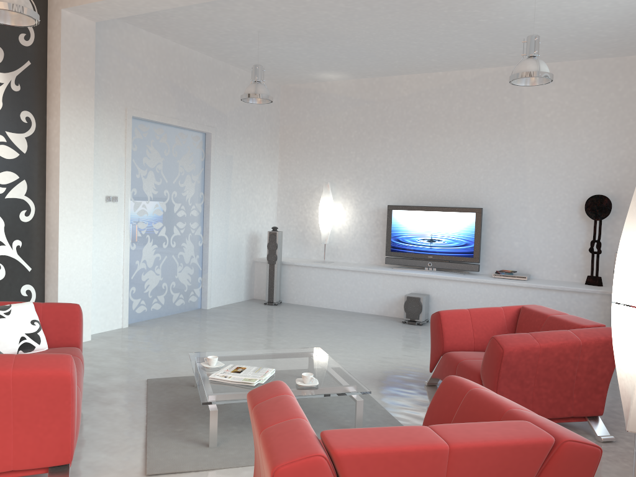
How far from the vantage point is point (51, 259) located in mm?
5469

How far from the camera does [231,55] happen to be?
7448mm

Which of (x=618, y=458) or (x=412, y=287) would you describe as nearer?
(x=618, y=458)

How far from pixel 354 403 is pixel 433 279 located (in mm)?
3562

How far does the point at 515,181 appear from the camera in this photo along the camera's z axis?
7.47 m

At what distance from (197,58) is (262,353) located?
4533 millimetres

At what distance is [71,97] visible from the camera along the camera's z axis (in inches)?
215

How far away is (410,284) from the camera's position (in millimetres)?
7595

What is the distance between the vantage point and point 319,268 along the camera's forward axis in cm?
825

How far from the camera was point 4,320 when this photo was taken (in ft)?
12.5

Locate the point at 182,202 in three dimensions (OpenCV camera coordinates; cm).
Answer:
(-181, -49, 736)

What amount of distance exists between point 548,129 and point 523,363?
4.64 m

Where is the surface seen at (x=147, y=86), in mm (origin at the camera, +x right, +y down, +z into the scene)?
(-2036, -1814, 6578)

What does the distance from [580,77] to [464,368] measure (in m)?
4.88

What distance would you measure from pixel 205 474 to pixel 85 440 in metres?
0.90

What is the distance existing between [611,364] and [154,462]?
3002 mm

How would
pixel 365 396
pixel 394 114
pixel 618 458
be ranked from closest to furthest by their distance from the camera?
pixel 618 458
pixel 365 396
pixel 394 114

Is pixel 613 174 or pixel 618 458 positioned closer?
pixel 618 458

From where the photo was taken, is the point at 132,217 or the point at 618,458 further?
the point at 132,217

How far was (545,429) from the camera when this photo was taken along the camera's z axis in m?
1.96

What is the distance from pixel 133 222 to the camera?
6.62 metres

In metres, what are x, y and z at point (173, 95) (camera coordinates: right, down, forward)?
(-1.83, -1.80, 6.97)

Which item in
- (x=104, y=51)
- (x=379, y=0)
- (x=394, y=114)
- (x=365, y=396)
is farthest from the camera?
(x=394, y=114)
